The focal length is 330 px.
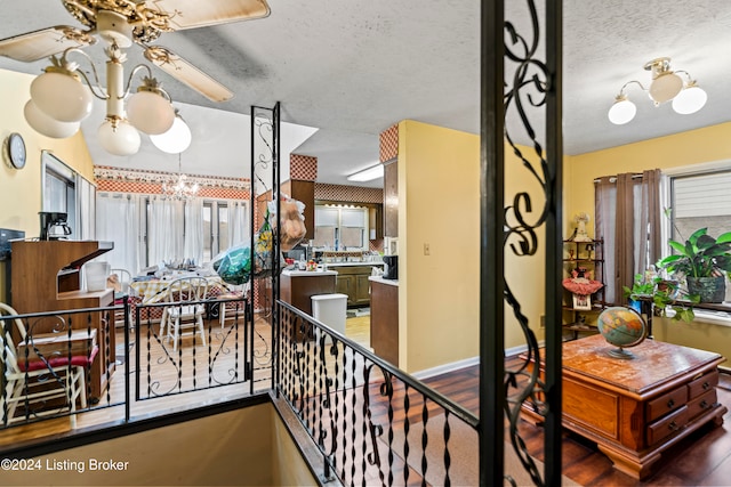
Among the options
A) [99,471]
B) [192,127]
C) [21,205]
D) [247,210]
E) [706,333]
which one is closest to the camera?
[99,471]

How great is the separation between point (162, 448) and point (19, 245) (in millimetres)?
1885

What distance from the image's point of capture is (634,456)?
6.14 ft

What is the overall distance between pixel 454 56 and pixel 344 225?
18.5 ft

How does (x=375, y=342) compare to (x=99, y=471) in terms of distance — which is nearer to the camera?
(x=99, y=471)

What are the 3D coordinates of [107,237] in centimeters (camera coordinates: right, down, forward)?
(-429, -10, 542)

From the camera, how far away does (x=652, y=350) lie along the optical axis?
247 centimetres

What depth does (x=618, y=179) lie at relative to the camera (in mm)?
3980

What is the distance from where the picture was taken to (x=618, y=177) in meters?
3.99

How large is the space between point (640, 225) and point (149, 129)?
187 inches

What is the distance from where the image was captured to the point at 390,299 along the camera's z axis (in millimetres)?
3459

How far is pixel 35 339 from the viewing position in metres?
2.50

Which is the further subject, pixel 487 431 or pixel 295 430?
pixel 295 430

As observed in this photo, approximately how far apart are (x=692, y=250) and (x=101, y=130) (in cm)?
482

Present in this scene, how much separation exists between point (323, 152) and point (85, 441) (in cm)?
374

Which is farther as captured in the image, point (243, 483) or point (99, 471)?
point (243, 483)

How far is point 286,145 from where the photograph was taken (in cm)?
480

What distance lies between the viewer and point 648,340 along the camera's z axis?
2818 millimetres

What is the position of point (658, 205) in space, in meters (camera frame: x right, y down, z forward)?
(3.27, -0.42, 3.63)

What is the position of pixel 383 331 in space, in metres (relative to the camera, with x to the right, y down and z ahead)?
(0.19, 0.96, 3.57)

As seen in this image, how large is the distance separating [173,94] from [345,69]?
1463 mm

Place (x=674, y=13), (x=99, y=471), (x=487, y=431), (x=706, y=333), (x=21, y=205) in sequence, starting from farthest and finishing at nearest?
(x=706, y=333) > (x=21, y=205) > (x=99, y=471) > (x=674, y=13) > (x=487, y=431)

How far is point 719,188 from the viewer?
3.40m
